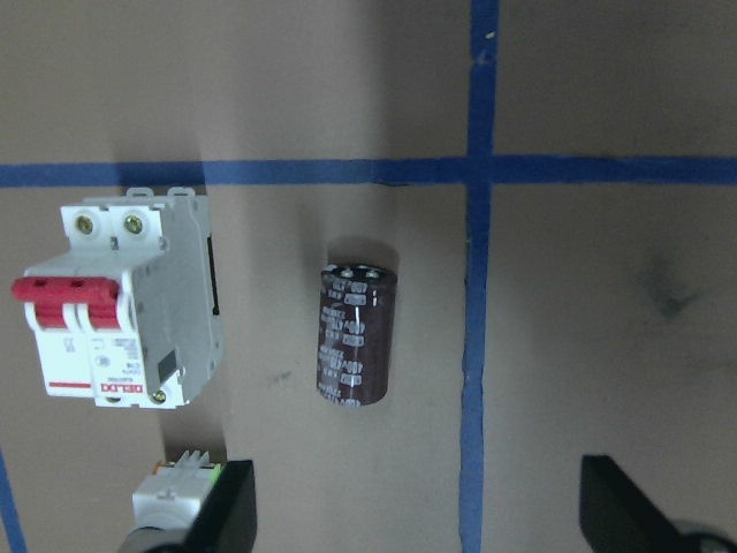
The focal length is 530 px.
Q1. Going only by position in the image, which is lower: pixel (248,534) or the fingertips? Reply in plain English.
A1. In the image, pixel (248,534) appears lower than the fingertips.

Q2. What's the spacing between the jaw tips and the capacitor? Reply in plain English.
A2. 65 mm away.

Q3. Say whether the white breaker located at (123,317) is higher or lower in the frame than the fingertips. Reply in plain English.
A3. In the frame, the white breaker located at (123,317) appears higher than the fingertips.

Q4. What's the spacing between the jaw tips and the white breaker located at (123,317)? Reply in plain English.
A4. 100 mm away.

